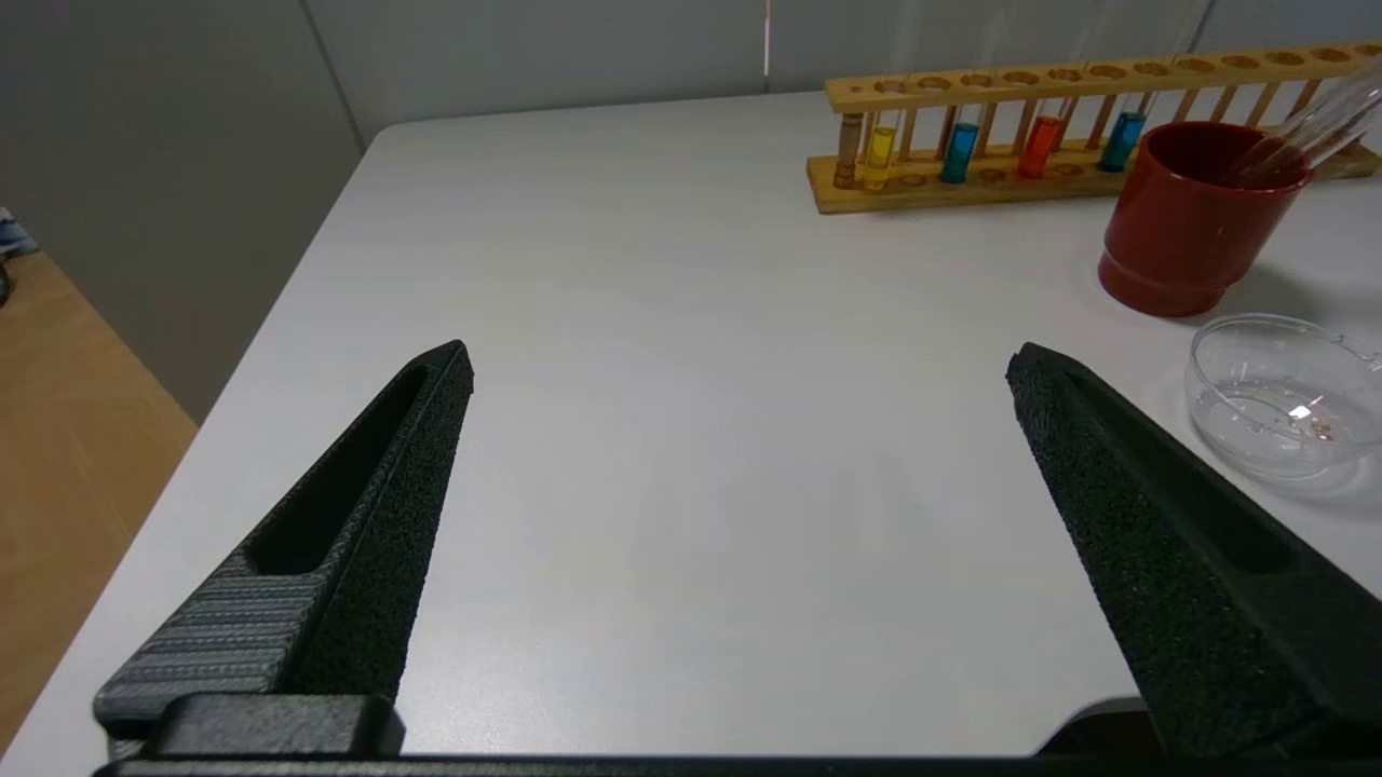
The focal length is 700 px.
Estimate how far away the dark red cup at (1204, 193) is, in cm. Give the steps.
Actual size ≈ 11.6 cm
Edges: (1135, 307), (1246, 127)
Size in the image = sqrt((1246 - 1135)^2 + (307 - 127)^2) = 211 px
Distance from the camera = focal length * actual size / size in the image = 700 * 11.6 / 211 = 38.5 cm
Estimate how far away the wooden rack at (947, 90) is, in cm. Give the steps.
Actual size ≈ 9.3 cm
Edges: (1091, 63), (1100, 194)
Size in the image = sqrt((1100 - 1091)^2 + (194 - 63)^2) = 131 px
Distance from the camera = focal length * actual size / size in the image = 700 * 9.3 / 131 = 49.7 cm
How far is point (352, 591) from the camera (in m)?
0.08
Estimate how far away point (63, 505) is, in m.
1.39
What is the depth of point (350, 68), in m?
0.65
